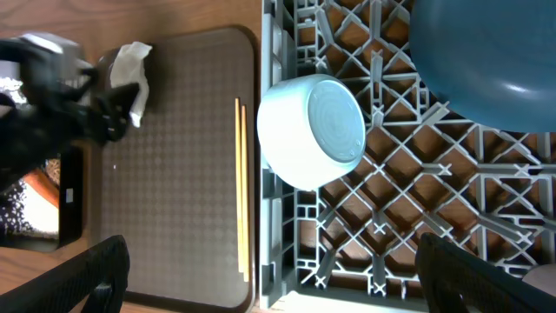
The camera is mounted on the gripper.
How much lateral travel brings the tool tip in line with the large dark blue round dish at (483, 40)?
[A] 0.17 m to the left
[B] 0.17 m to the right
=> B
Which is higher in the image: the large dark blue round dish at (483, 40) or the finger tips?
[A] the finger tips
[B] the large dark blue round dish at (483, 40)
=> B
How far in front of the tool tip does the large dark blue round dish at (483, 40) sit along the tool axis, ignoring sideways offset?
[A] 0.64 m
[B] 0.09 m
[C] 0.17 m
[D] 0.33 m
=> C
